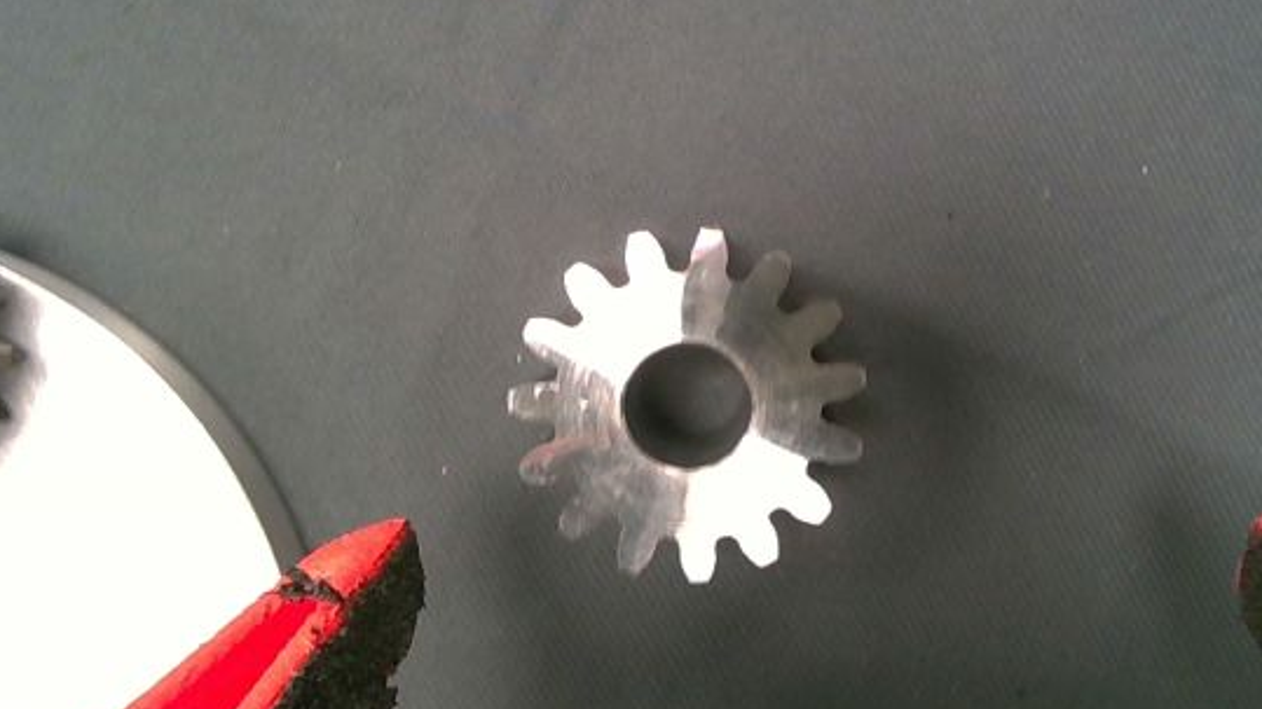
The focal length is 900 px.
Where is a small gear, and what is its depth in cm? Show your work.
Pixel: (661, 494)
Edge pixels: (511, 392), (820, 412)
Size in the image = √((820 − 511)² + (412 − 392)²) = 310 px
True size ≈ 4.3 cm
Depth = focal length × true size / size in the image = 900 × 4.3 / 310 = 12.5 cm
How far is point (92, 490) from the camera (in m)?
0.122
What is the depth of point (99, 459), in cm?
12.2
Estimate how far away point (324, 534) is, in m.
0.129
